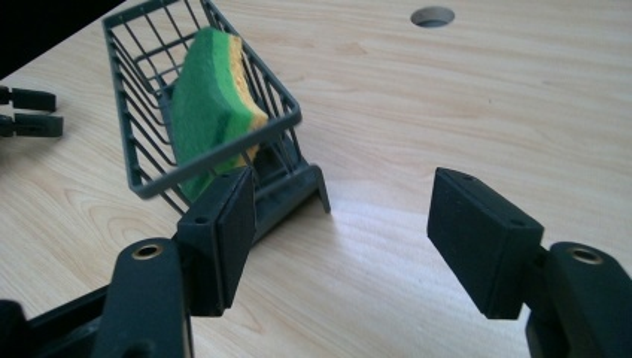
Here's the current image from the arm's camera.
distance camera pixel (x=191, y=251)
Roughly is fine.
3 inches
Estimate the distance between the camera and pixel (x=349, y=257). Roughly is fine.
9 inches
How far from pixel (x=349, y=257) is pixel (x=529, y=249)? Roughly is fine.
6 inches
What's the depth to pixel (x=313, y=340)? Roughly is fine.
8 inches
Camera distance of pixel (x=580, y=181)? Roughly is fine.
9 inches
In the actual world, pixel (x=191, y=251) is how far from pixel (x=580, y=181)? Roughly is fine.
10 inches
how far away is pixel (x=529, y=249) from the camera in this shot
Roughly is fine.
3 inches
Which has more distance from the camera: pixel (x=401, y=231) or pixel (x=512, y=333)?
pixel (x=401, y=231)
